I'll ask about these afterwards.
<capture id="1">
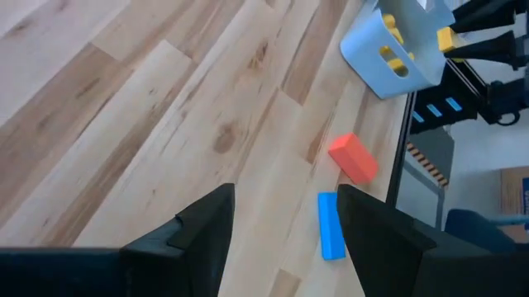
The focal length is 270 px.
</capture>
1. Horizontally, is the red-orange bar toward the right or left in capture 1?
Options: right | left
right
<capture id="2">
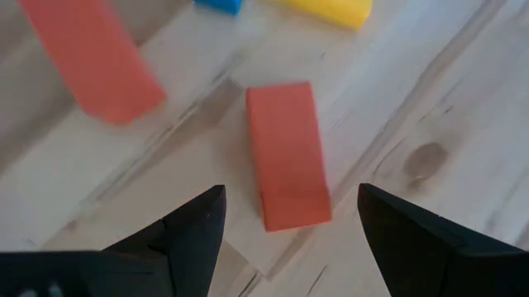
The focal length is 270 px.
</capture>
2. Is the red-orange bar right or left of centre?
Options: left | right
left
